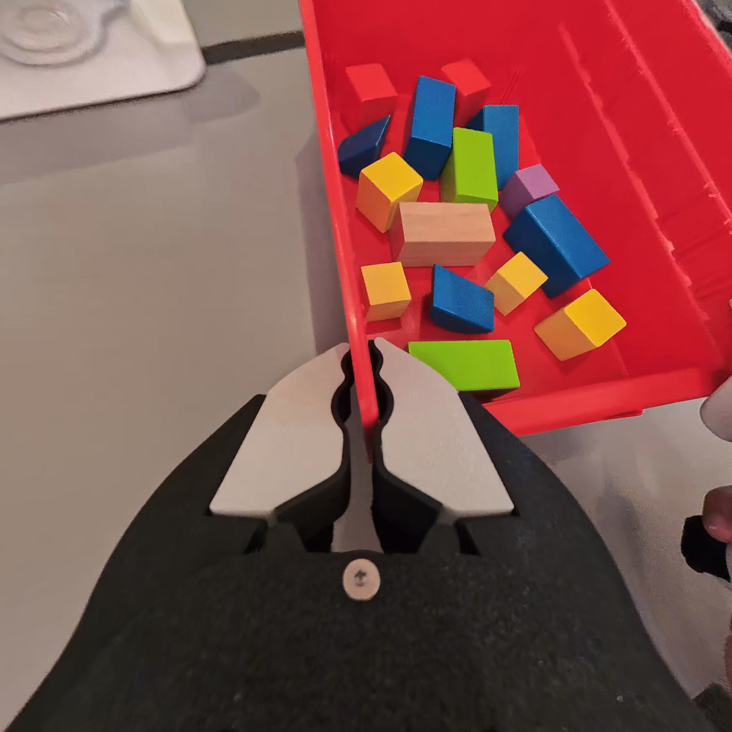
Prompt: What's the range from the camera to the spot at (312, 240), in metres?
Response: 0.243 m

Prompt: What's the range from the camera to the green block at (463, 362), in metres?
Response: 0.167 m

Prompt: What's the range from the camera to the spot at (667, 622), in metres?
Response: 0.194 m

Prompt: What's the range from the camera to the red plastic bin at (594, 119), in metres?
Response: 0.216 m

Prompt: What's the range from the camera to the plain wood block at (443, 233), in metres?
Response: 0.191 m

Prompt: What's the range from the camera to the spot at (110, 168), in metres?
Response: 0.243 m

